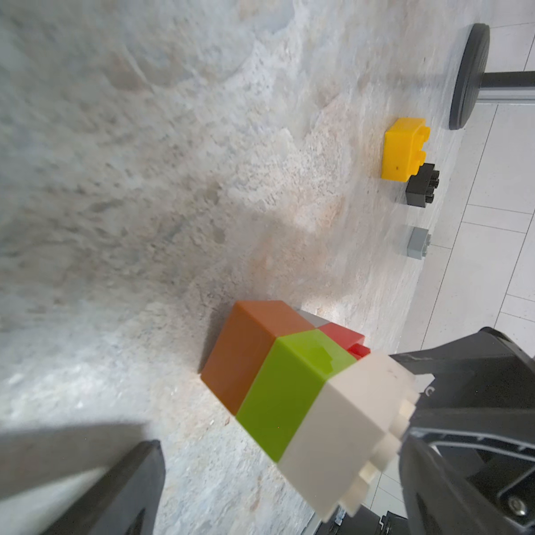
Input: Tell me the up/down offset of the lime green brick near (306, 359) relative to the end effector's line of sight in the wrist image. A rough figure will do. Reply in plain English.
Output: Moving 3 cm up aligns it.
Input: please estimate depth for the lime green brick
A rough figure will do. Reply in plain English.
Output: I'd say 9 cm.
